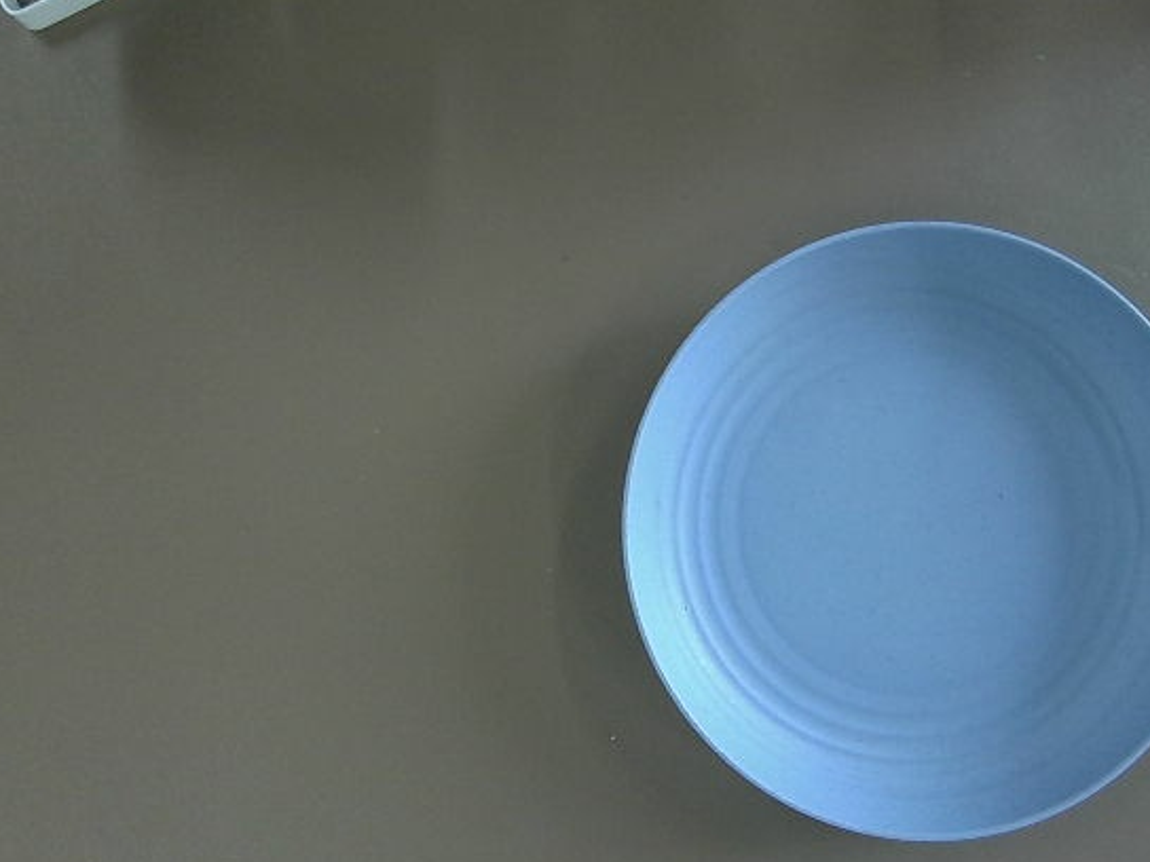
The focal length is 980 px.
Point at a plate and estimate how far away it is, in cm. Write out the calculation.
Location: (926, 495)
Endpoints: (926, 222), (926, 839)
Apparent size = 839 − 222 = 617 px
Physical size ≈ 22.9 cm
Depth = focal length × physical size / apparent size = 980 × 22.9 / 617 = 36.4 cm
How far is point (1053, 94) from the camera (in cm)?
40.0
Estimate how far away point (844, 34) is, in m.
0.397
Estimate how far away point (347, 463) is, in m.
0.380
